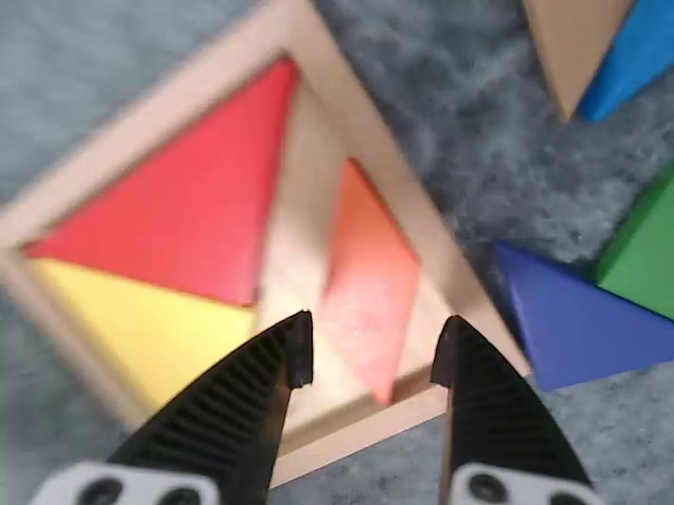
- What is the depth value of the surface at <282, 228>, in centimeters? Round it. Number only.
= 14
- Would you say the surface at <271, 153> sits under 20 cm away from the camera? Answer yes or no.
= yes
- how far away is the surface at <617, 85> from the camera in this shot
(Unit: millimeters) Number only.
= 113
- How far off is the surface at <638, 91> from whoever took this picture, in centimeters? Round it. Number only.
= 12
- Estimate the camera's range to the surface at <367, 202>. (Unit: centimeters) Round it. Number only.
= 13
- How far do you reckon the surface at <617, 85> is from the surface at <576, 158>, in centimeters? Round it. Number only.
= 2
